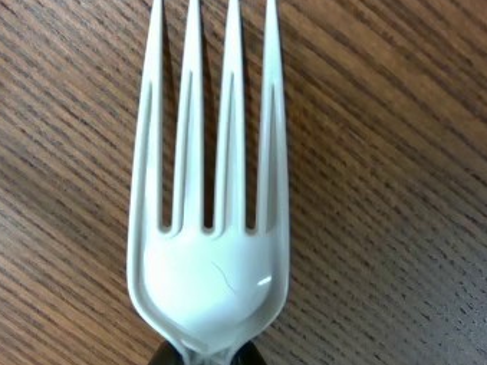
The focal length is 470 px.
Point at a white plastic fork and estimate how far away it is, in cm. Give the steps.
Position in the image: (206, 273)
Edge pixels: (130, 222), (288, 224)
Span in pixels = sqrt((288 - 130)^2 + (224 - 222)^2) = 158 px
Real span: about 3.0 cm
Depth = focal length * real span / span in pixels = 470 * 3.0 / 158 = 8.9 cm
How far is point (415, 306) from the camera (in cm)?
9.4
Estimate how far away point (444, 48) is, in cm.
7.8
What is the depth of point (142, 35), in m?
0.079
